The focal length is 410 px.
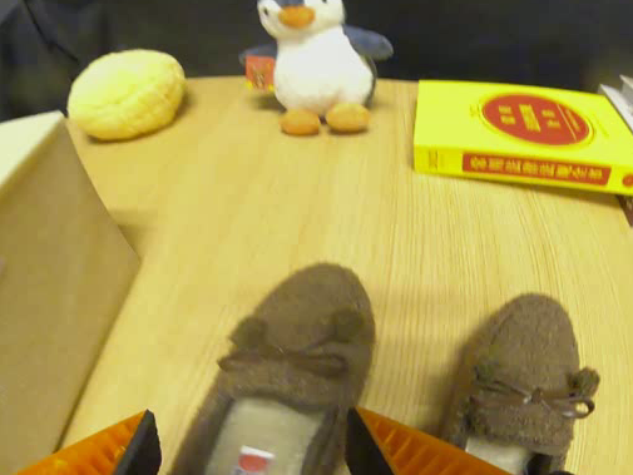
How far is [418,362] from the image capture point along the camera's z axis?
0.959ft

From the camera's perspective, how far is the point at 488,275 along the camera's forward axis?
342 millimetres

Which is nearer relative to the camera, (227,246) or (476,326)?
(476,326)

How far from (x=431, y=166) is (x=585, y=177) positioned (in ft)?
0.578

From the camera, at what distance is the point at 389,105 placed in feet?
1.786

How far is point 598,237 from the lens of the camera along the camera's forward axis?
14.01 inches

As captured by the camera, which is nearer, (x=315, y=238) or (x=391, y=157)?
(x=315, y=238)

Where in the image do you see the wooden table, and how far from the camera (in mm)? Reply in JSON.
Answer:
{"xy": [238, 197], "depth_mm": 432}

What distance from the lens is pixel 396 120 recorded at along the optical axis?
20.25 inches

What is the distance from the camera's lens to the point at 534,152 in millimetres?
375

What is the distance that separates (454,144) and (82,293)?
0.381m

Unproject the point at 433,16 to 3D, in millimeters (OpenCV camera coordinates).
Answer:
(201, -399, 550)

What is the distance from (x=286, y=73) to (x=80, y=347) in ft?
1.362

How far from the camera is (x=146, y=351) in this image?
0.990 feet

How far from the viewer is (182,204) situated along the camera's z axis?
0.429 metres

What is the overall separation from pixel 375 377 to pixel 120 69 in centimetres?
50.3

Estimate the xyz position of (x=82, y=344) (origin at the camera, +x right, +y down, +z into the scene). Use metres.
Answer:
(-0.176, 0.094, 0.266)

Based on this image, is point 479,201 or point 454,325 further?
point 479,201
